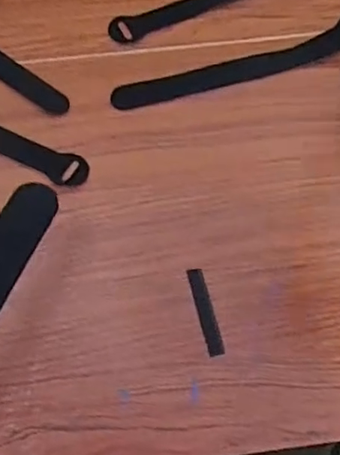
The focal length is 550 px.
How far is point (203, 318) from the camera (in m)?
0.330
